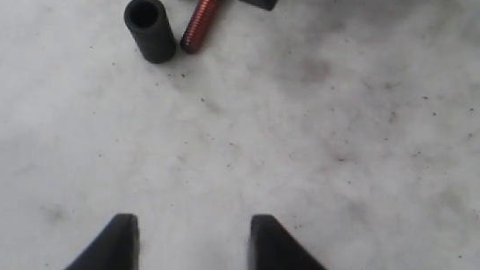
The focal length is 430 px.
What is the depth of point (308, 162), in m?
0.194
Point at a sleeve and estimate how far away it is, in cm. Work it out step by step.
Position in the image: (149, 28)
Edges: (132, 36), (169, 23)
Size in pixels = sqrt((169 - 132)^2 + (36 - 23)^2) = 39 px
True size ≈ 1.7 cm
Distance from the camera = focal length * true size / size in pixels = 430 * 1.7 / 39 = 18.7 cm
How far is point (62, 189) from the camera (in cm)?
20.6
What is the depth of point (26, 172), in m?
0.210
